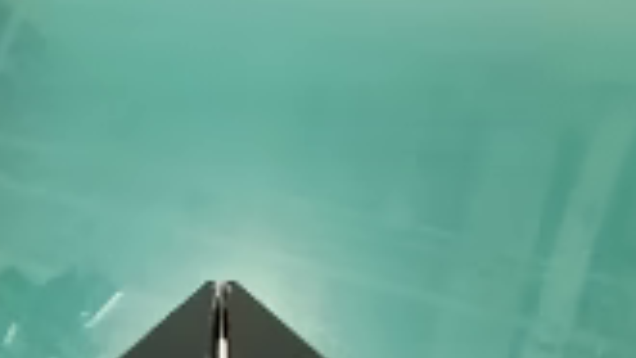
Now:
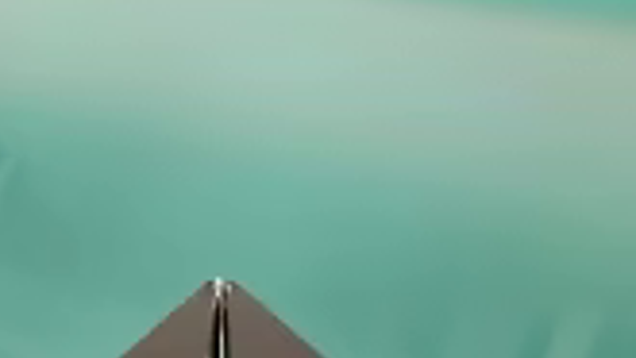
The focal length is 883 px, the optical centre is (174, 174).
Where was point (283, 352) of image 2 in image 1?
on the gripper
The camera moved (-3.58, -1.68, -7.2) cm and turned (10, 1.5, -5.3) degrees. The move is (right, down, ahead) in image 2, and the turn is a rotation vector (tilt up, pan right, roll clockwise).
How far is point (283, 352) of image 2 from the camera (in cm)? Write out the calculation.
Match in image 1: it moves with the camera, so can't triangulate
Depth by eye ≈ 13.3 cm
